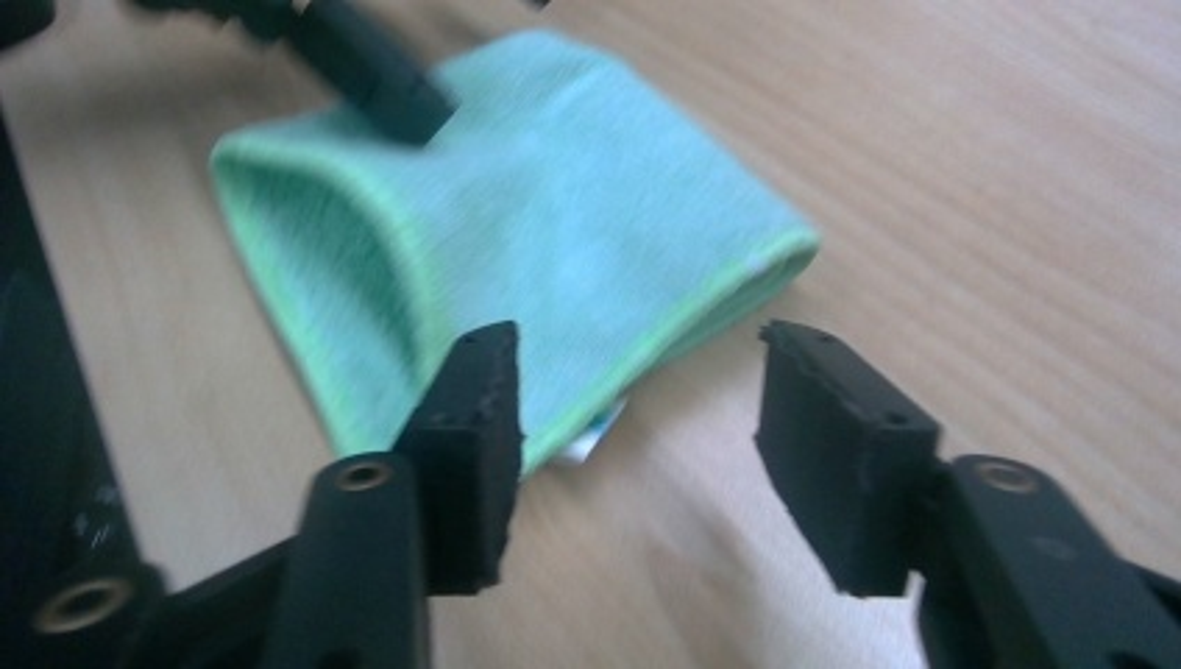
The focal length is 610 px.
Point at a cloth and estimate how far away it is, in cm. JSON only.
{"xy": [533, 252], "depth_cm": 16.0}
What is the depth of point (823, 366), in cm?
8.5
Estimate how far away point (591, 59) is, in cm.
18.8
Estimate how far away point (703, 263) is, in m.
0.14
